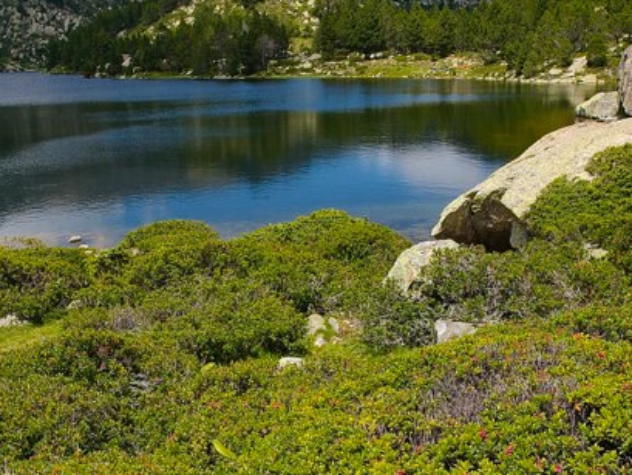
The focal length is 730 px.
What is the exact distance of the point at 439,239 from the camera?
21.9 m

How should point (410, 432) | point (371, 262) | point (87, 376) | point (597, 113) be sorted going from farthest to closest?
point (597, 113) > point (371, 262) > point (87, 376) > point (410, 432)

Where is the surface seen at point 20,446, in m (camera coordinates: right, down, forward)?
(-4.09, 2.90, 9.71)

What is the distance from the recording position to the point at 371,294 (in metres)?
17.3

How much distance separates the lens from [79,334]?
45.1 ft

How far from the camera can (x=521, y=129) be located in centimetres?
6480

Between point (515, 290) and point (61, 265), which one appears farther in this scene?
point (61, 265)

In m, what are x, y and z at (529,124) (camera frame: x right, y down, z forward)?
(18.88, -9.70, 67.10)

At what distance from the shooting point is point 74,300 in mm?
19250

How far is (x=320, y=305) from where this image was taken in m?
18.2

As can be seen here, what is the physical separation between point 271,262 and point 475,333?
947cm

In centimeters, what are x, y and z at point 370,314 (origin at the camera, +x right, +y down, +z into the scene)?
(117, 174, 1593)

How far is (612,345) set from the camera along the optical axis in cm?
953

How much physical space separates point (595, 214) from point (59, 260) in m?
15.2

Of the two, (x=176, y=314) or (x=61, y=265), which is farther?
(x=61, y=265)

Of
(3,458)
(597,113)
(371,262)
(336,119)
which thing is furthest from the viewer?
(336,119)

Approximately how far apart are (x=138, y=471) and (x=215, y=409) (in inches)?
88.1

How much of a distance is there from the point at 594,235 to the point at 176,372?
10264mm

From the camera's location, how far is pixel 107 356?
13018 mm

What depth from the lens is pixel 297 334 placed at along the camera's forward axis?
51.1ft

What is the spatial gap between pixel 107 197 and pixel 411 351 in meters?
38.8

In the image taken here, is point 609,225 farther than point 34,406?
Yes

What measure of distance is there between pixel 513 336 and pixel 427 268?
6.26 m
